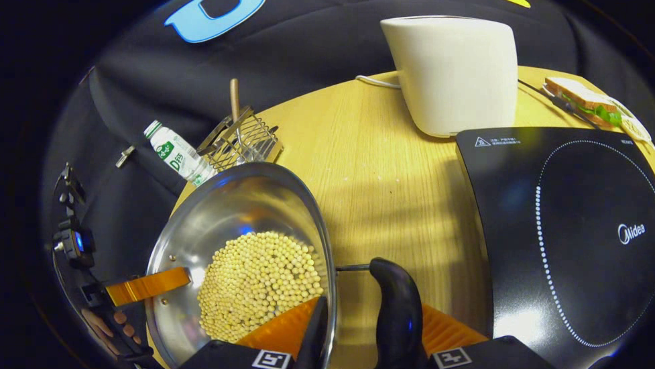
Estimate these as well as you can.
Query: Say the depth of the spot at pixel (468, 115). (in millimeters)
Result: 176
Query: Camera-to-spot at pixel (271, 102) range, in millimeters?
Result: 604
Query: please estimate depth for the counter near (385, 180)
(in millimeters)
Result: 221
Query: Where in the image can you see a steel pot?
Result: (244, 208)
